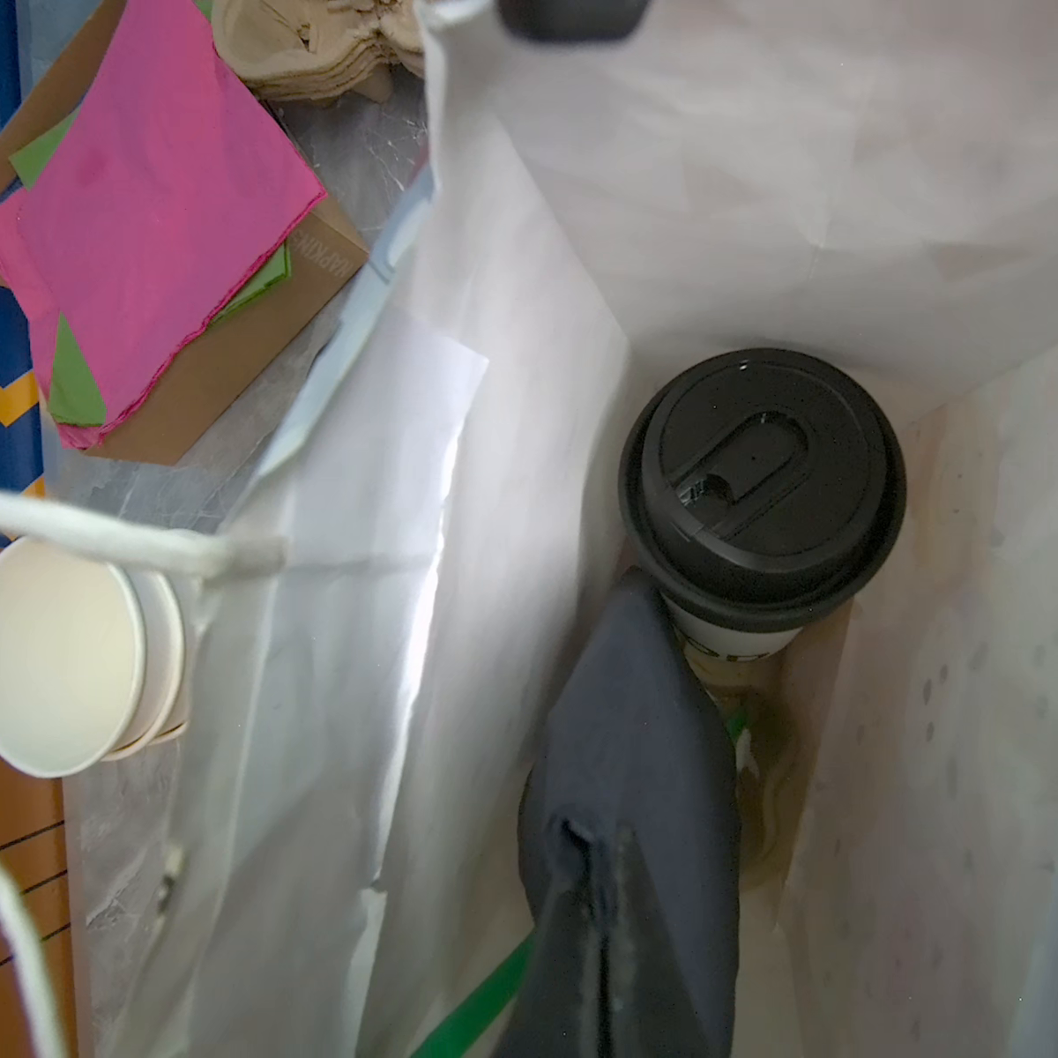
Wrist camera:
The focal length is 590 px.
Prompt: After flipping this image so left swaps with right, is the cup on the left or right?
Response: Right

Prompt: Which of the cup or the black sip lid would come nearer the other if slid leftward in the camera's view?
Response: The black sip lid

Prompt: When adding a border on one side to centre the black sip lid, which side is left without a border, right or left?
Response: Left

